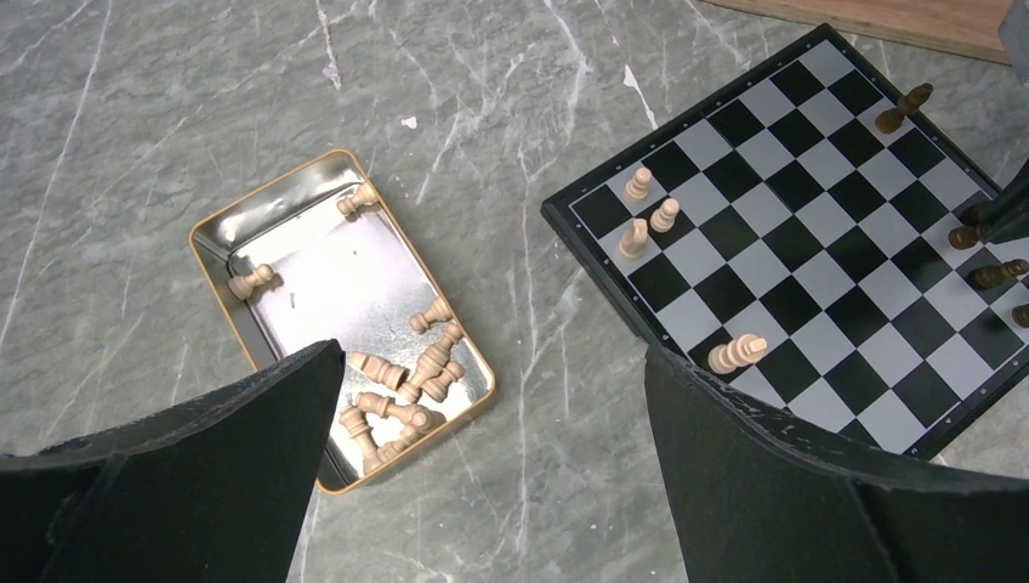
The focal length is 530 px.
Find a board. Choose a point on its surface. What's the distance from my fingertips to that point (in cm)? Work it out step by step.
Where the fingertips would meet: pixel (491, 356), depth ≈ 14.9 cm
Board: pixel (805, 258), depth ≈ 36.0 cm
Forward = object depth - fingertip depth = 36.0 - 14.9 = 21.1 cm
Right of the fingertips ≈ 20.8 cm
Down from the fingertips ≈ -4.3 cm
Total distance = √(forward² + right² + down²) = √(21.1² + 20.8² + (-4.3)²) = 29.9 cm
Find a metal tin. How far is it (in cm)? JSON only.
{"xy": [352, 284], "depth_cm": 36.6}
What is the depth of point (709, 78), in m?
0.419
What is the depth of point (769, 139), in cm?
38.6
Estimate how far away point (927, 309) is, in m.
0.351
